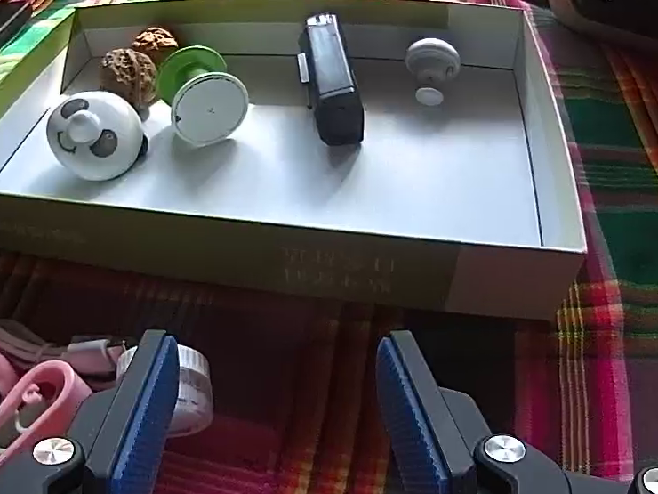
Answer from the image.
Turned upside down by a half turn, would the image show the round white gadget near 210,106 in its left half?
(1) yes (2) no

(2)

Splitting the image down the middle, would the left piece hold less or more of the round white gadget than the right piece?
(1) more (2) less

(1)

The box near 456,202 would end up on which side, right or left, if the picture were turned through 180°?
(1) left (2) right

(1)

